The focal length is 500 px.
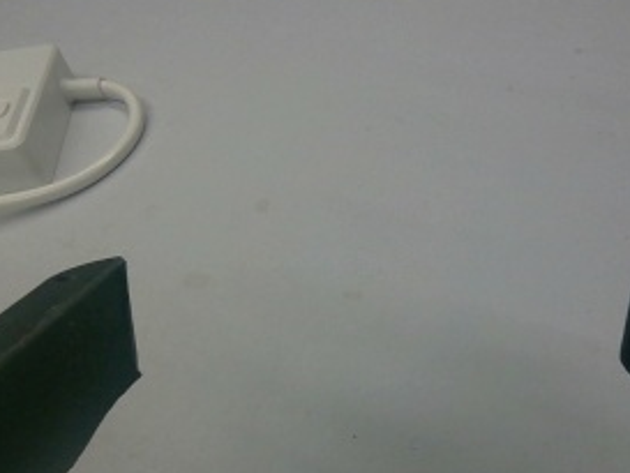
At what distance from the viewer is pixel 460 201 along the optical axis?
0.198m

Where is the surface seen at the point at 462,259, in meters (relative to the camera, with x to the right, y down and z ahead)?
(0.053, 0.008, 0.179)

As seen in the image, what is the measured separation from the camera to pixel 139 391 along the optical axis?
15.8 cm

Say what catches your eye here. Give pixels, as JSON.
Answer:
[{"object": "cord", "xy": [135, 123]}]

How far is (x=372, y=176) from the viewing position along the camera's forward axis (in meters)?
0.214

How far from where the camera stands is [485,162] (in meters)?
0.212

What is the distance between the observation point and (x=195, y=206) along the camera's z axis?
0.698ft

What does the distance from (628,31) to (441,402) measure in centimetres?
24.4

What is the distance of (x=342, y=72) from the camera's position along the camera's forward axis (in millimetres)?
270

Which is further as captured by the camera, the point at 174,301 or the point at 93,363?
the point at 174,301

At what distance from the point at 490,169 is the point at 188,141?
5.50 inches

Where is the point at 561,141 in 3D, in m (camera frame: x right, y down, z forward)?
(0.108, -0.041, 0.216)

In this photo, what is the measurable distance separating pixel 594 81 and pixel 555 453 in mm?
188

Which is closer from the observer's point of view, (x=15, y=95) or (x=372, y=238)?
(x=372, y=238)

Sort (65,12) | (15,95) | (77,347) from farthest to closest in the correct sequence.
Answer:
(65,12) → (15,95) → (77,347)

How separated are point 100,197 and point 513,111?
0.630ft

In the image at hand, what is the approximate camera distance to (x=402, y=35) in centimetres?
29.0

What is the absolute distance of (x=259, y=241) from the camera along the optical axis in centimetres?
19.6
